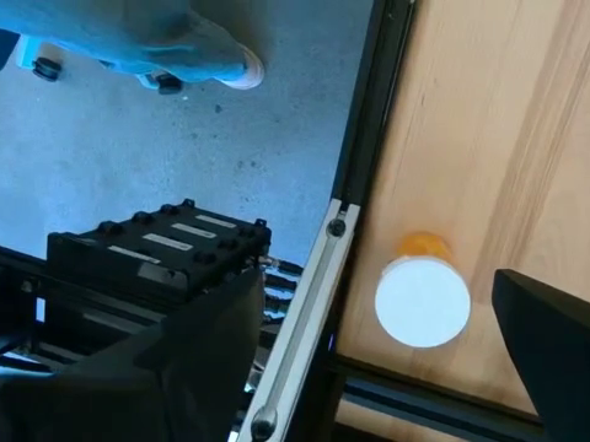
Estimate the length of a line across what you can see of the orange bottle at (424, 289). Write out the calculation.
Actual size ≈ 4.3 cm
Edges: (376, 313), (458, 273)
Size in the image = sqrt((458 - 376)^2 + (313 - 273)^2) = 91 px
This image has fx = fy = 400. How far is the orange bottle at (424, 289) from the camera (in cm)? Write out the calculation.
Distance = focal length * actual size / size in the image = 400 * 4.3 / 91 = 18.9 cm
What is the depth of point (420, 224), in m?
0.246
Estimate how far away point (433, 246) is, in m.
0.219
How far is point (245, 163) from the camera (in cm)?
110.4
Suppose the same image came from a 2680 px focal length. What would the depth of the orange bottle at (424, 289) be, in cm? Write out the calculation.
Distance = focal length * actual size / size in the image = 2680 * 4.3 / 91 = 126.6 cm
